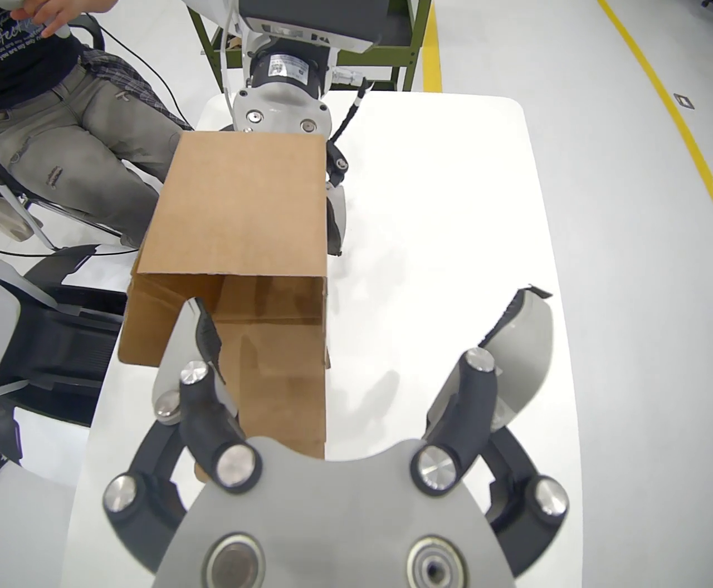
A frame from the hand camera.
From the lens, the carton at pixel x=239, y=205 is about 4.3 in away.
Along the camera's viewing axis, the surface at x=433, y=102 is 18.0 in out.
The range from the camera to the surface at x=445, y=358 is 12.7 in.
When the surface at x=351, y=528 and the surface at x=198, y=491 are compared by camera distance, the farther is the surface at x=198, y=491.
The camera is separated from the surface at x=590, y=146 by 45.4 in.
